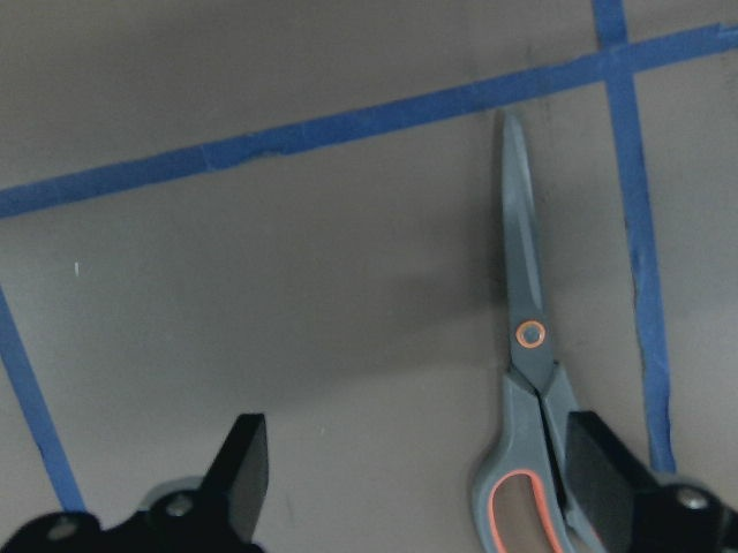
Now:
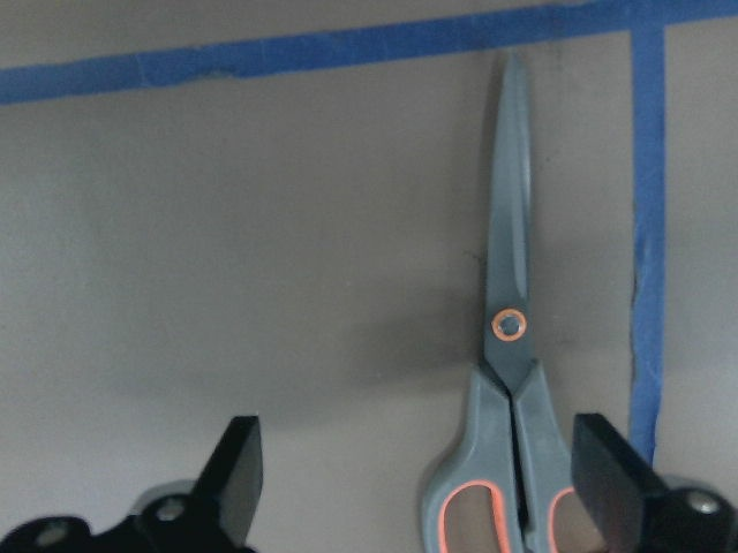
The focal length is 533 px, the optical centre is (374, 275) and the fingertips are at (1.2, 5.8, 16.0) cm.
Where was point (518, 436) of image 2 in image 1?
[549, 428]
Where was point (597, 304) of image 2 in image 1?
[604, 309]
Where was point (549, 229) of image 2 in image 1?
[555, 251]
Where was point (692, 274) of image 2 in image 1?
[683, 275]
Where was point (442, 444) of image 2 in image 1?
[484, 440]
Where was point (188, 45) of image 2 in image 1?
[242, 134]
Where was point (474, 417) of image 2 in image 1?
[509, 415]
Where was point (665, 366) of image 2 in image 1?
[670, 356]
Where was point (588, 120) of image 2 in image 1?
[578, 157]
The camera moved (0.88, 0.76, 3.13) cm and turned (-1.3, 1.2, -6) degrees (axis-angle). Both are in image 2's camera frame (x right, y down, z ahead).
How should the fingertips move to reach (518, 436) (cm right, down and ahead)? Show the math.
Match in image 1: (549, 428)
Lens distortion: small
Corrected for the turn = (549, 428) rotated by (1.3, -1.2, 6) degrees = (520, 431)
Shift in y = 431 - 436 = -5 px, too small to triangulate
Depth by eye ≈ 17.7 cm
Right of the camera = (x - centre x) × depth / focal length = (518 - 374) × 17.7 / 533 = 4.8 cm
Down from the camera = (y - centre y) × depth / focal length = (436 - 275) × 17.7 / 533 = 5.3 cm
From the fingertips = (right, down, depth) - fingertips = (4.8, 5.3, 17.7) - (1.2, 5.8, 16.0) = (3.6, -0.5, 1.7) cm
Between the fingers? no
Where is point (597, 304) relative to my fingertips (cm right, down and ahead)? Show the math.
Match in image 1: (604, 309)
Lens distortion: small
Corrected for the turn = (604, 309) rotated by (1.3, -1.2, 6) degrees = (586, 320)
Shift in y = 320 - 304 = 16 px
Pixels from centre = 320 - 275 = 45 px
Depth = (focal length × move down - pixels from centre × move ahead) / shift = (533 × 0.76 - 45 × 3.13) / 16 = (405.08 - 140.85) / 16 = 264.23 / 16 = 16.5 cm
Right of the camera = (x - centre x) × depth / focal length = (597 - 374) × 16.5 / 533 = 6.9 cm
Down from the camera = (y - centre y) × depth / focal length = (304 - 275) × 16.5 / 533 = 0.9 cm
From the fingertips = (right, down, depth) - fingertips = (6.9, 0.9, 16.5) - (1.2, 5.8, 16.0) = (5.7, -4.9, 0.5) cm
Between the fingers? no
